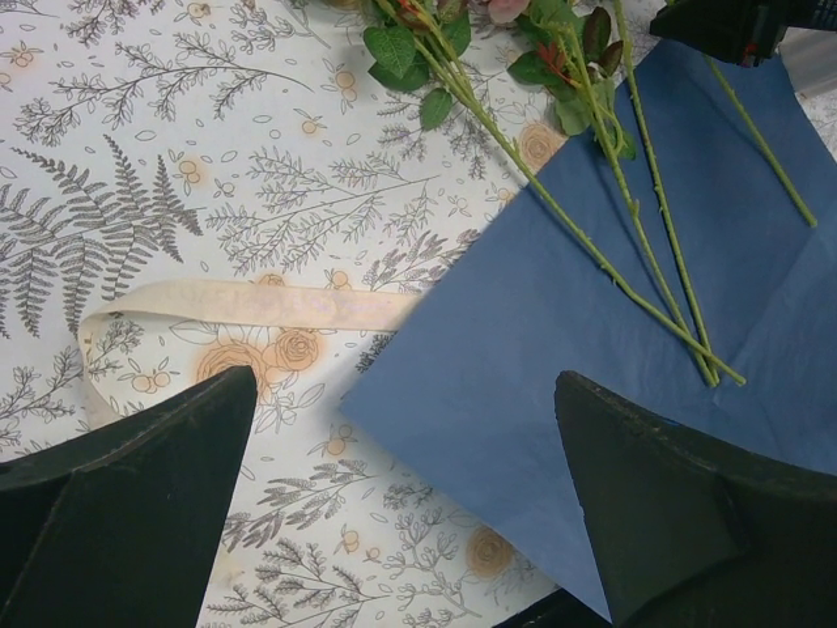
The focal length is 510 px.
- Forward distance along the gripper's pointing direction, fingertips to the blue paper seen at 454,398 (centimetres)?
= 10.0
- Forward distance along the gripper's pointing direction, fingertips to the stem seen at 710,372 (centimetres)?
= 17.4
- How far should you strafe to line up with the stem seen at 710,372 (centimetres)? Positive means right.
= 27.1
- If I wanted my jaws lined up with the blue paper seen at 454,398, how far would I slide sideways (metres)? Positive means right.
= 0.032
